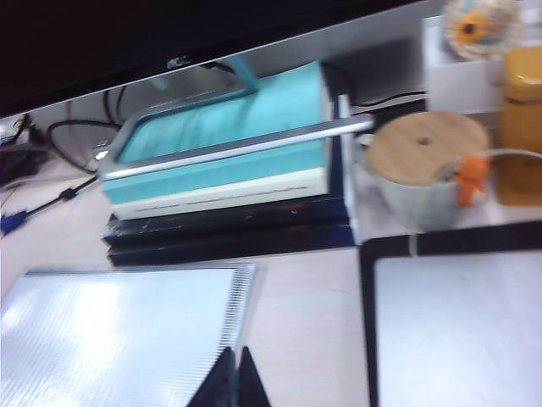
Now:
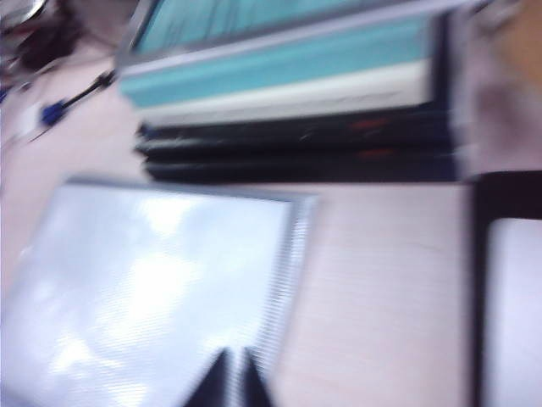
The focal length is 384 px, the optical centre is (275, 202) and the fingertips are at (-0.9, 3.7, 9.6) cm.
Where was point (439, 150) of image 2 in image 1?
[338, 223]
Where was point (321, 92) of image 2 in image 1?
[257, 187]
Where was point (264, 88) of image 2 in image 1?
[217, 186]
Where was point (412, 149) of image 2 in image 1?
[322, 224]
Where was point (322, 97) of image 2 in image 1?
[257, 191]
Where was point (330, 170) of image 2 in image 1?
[264, 243]
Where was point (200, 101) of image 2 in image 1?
[166, 197]
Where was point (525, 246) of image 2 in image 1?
[395, 277]
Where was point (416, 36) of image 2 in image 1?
[320, 150]
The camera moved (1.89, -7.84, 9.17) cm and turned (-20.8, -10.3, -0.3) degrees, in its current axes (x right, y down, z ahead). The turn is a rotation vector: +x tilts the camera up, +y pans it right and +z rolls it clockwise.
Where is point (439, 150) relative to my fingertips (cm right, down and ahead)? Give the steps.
Match in image 1: (338, 223)
Lens distortion: small
With the camera's turn undone = (338, 223) rotated by (20.8, 10.3, 0.3) degrees = (418, 77)
Parallax in y = 77 − 150 = -73 px
Pixels from centre = 77 − 202 = -125 px
Depth = (focal length × move down − pixels from centre × move ahead) / parallax = (384 × (-7.84) − (-125) × 9.17) / (-73) = (-3010.56 − (-1146.25)) / (-73) = -1864.31 / (-73) = 25.5 cm
Right of the camera = (x − centre x) × depth / focal length = (439 − 275) × 25.5 / 384 = 10.9 cm
Down from the camera = (y − centre y) × depth / focal length = (150 − 202) × 25.5 / 384 = -3.5 cm
From the fingertips = (right, down, depth) − fingertips = (10.9, -3.5, 25.5) − (-0.9, 3.7, 9.6) = (11.8, -7.2, 15.9) cm
If I closed now, would that point be between the fingertips? no
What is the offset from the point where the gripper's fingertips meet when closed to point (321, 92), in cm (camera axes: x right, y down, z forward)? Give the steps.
Match in image 1: (257, 187)
Lens distortion: small
With the camera's turn undone = (257, 187) rotated by (20.8, 10.3, 0.3) degrees = (329, 38)
Parallax in y = 38 − 92 = -54 px
Pixels from centre = 38 − 202 = -164 px
Depth = (focal length × move down − pixels from centre × move ahead) / parallax = (384 × (-7.84) − (-164) × 9.17) / (-54) = (-3010.56 − (-1503.88)) / (-54) = -1506.68 / (-54) = 27.9 cm
Right of the camera = (x − centre x) × depth / focal length = (321 − 275) × 27.9 / 384 = 3.3 cm
Down from the camera = (y − centre y) × depth / focal length = (92 − 202) × 27.9 / 384 = -8.0 cm
From the fingertips = (right, down, depth) − fingertips = (3.3, -8.0, 27.9) − (-0.9, 3.7, 9.6) = (4.2, -11.7, 18.3) cm
If I closed now, would that point be between the fingertips? no
